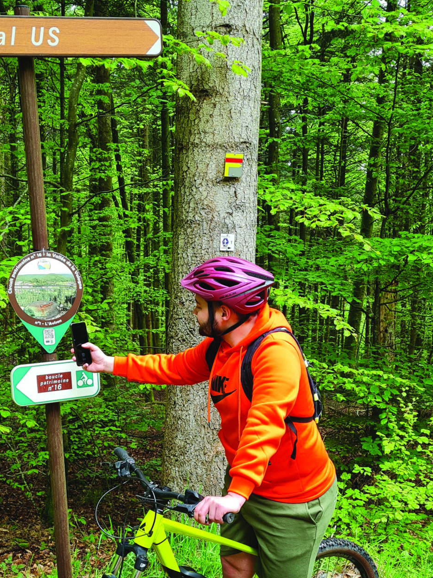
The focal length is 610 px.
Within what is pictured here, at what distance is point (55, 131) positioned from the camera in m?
10.7

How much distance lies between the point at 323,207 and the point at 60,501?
4.11 meters

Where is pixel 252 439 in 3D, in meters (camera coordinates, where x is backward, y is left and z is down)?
(-2.40, -0.15, 0.61)

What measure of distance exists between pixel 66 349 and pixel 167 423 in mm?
1598

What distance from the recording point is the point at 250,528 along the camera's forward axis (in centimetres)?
276

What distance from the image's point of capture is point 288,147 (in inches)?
394

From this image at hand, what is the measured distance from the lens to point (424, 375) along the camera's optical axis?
737cm

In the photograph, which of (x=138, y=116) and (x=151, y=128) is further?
(x=151, y=128)

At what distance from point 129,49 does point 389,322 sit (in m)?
7.28

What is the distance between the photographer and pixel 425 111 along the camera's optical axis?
7545mm

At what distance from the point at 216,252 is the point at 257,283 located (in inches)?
66.2

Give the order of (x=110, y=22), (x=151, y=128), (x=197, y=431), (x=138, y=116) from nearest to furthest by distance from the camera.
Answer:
(x=110, y=22)
(x=197, y=431)
(x=138, y=116)
(x=151, y=128)

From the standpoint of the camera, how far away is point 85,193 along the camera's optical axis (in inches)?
269

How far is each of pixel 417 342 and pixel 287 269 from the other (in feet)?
35.3

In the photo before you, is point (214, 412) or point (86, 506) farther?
point (86, 506)

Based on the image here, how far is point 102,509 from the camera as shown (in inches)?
250

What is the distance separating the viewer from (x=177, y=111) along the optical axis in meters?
4.46

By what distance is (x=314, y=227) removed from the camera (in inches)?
242

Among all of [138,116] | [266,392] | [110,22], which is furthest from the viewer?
[138,116]

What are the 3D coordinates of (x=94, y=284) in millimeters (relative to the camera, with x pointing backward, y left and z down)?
(-7155, 1443, -27)

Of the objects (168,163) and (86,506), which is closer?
(86,506)

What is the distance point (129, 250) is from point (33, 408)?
7234 millimetres

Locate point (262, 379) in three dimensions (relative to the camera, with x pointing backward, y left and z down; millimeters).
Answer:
(-2502, -186, 384)
